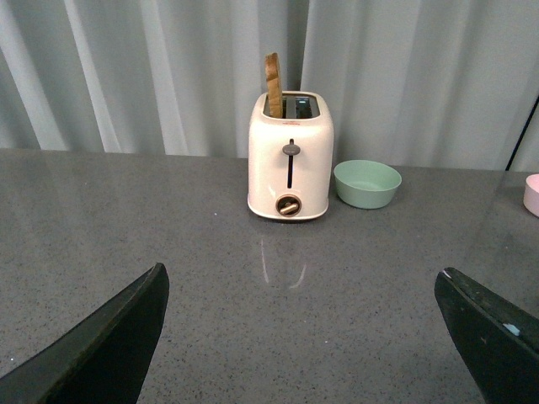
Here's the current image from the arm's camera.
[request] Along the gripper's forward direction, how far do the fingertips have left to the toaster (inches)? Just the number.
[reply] 14
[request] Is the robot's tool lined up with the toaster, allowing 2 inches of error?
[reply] No.
